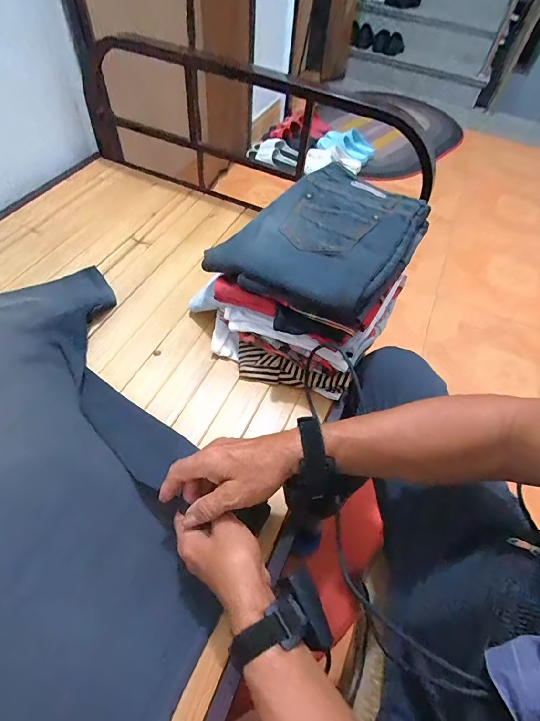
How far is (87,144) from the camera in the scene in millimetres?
916

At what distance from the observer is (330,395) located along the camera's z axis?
0.58m

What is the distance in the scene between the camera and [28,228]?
777 millimetres

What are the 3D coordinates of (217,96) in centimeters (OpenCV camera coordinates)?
(-19.5, -97.9, 141.6)

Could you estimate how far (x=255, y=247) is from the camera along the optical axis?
56.8cm

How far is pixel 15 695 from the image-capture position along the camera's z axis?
0.36 metres

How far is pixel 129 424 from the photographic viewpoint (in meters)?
0.53

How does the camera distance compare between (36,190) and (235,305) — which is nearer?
(235,305)

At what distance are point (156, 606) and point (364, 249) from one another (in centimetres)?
51.3

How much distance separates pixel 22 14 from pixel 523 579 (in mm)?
1147

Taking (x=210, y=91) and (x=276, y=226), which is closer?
(x=276, y=226)

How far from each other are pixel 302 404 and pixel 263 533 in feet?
0.64

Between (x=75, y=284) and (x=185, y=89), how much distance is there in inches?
18.17

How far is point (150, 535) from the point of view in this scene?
1.480 ft

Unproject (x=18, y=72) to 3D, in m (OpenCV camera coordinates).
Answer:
(-0.488, -0.559, 0.749)

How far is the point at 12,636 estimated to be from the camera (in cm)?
38.1

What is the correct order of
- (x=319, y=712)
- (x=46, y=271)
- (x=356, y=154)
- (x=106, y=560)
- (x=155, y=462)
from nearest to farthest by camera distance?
(x=319, y=712) → (x=106, y=560) → (x=155, y=462) → (x=46, y=271) → (x=356, y=154)

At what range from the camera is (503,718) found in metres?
0.27

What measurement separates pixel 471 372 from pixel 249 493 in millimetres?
1100

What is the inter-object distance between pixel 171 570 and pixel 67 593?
0.11 metres

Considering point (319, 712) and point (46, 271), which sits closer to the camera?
point (319, 712)

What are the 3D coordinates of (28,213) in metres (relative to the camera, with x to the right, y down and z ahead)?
(-0.506, -0.308, 0.802)

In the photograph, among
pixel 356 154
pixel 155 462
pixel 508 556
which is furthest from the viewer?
pixel 356 154
